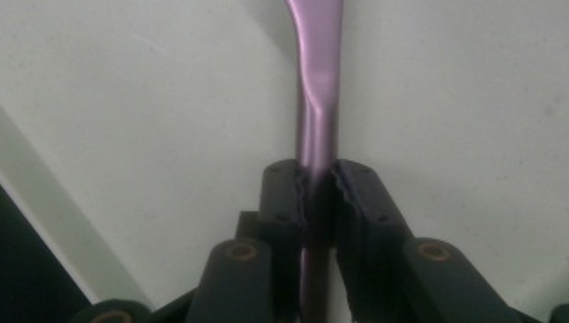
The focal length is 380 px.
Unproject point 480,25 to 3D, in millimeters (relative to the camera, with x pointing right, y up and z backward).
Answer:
(56, 39, -108)

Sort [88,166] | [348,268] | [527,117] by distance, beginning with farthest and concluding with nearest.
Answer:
1. [88,166]
2. [527,117]
3. [348,268]

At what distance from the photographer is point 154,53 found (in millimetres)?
123

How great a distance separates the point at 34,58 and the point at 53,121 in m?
0.02

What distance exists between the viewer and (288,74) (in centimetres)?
11.7

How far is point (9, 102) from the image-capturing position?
131mm

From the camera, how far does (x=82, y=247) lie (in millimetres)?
125

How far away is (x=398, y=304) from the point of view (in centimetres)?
6.5

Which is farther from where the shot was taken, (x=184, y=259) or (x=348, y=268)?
(x=184, y=259)

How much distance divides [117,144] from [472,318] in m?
0.11

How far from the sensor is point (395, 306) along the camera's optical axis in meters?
0.07

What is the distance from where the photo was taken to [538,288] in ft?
0.36

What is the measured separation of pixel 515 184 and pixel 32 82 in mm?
158

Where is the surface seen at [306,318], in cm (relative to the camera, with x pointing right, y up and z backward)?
(0.5, -3.9, -9.4)

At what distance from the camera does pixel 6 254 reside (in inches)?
5.28

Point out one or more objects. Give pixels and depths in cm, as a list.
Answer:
- knife (315,60): 7.8 cm
- tray (479,86): 10.9 cm

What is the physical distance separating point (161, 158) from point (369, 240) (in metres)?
0.08
